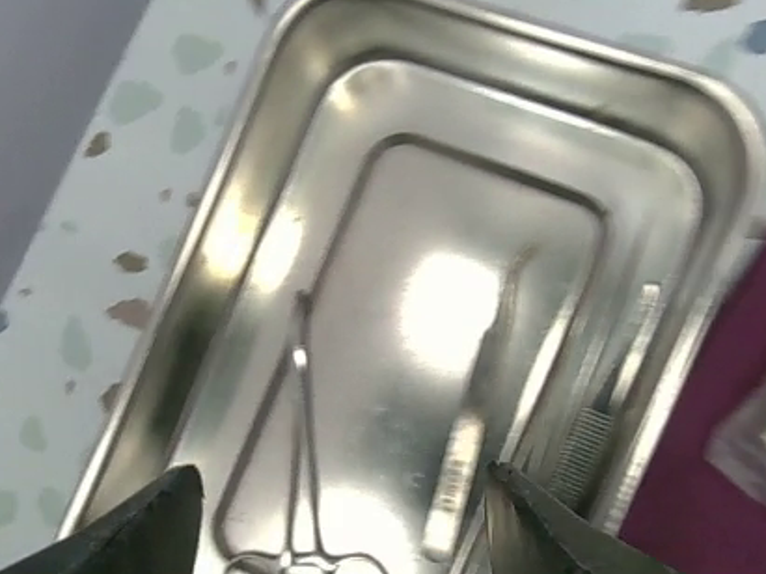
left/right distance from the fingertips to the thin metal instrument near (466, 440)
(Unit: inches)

Right 1.5 in.

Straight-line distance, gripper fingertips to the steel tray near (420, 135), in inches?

6.3 in.

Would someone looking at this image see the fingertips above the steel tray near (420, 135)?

No.

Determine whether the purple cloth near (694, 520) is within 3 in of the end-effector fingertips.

No.

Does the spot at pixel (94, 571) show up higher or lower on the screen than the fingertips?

Lower.

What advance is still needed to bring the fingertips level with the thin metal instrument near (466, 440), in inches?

2.6 in.

